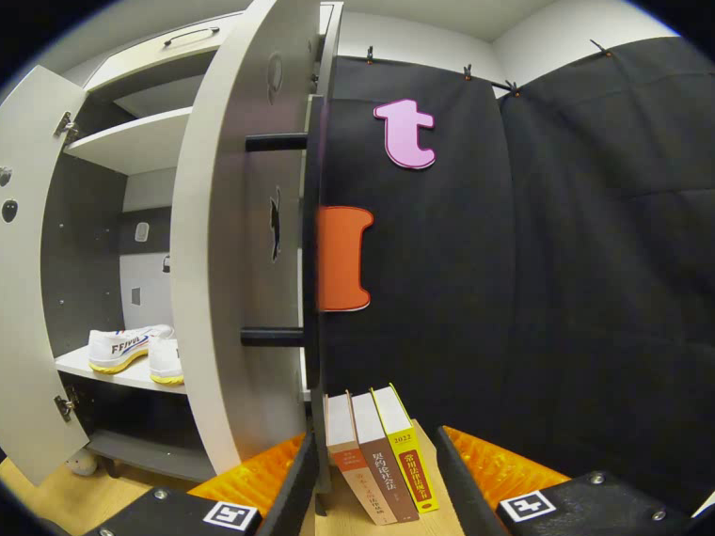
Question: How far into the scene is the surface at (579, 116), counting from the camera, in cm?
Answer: 64.6 cm

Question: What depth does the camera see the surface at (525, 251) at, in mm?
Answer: 827 mm

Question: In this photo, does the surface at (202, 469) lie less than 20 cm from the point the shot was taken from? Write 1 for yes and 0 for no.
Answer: 0

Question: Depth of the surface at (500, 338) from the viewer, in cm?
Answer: 82.6 cm

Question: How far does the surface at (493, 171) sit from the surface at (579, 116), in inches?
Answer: 15.9 in

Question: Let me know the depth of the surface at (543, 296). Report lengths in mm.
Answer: 755 mm

